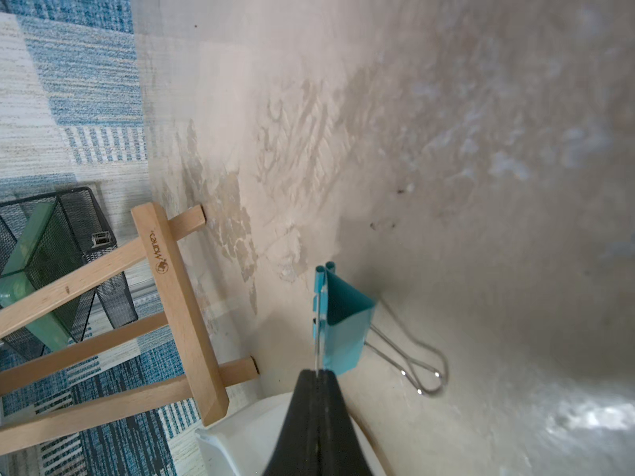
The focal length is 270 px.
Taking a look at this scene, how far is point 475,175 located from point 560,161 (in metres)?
0.018

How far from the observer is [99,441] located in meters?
0.608

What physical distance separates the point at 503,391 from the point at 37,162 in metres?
0.600

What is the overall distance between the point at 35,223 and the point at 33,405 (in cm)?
47.1

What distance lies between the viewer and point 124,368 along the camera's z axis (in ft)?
2.271

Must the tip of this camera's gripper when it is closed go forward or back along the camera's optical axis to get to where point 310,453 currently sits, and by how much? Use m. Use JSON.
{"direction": "back", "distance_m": 0.033}

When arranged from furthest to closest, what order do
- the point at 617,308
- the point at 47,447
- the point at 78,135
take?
the point at 47,447
the point at 78,135
the point at 617,308

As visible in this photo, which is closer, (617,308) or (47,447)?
(617,308)

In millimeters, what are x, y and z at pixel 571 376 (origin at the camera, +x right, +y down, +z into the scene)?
(67, 34, 71)

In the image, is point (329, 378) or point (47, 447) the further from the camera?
point (47, 447)

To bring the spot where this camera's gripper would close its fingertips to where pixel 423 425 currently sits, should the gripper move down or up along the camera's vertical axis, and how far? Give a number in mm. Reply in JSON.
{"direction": "down", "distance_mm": 26}

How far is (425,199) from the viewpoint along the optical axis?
3.52 inches

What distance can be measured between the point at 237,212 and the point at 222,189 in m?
0.028

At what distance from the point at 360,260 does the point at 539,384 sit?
69 millimetres

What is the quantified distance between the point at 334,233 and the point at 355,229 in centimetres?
1.5

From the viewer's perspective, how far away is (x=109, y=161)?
1.496 feet

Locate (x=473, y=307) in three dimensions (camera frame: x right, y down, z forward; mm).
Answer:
(50, 21, 86)

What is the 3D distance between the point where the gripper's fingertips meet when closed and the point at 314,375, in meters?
0.008

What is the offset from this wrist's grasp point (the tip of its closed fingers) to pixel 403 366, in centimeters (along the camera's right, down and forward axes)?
(3.7, 0.2, 2.1)

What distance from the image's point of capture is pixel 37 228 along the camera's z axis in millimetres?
398

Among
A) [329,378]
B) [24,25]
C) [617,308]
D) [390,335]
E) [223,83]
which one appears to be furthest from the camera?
[24,25]

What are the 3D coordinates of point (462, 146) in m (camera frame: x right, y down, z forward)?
(0.042, -0.024, 0.077)

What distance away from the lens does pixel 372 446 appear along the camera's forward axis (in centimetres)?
15.1

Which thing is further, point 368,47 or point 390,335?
point 390,335

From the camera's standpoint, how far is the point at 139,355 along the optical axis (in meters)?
0.720

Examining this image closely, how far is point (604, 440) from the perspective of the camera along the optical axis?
0.069m

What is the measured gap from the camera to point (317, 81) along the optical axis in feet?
0.370
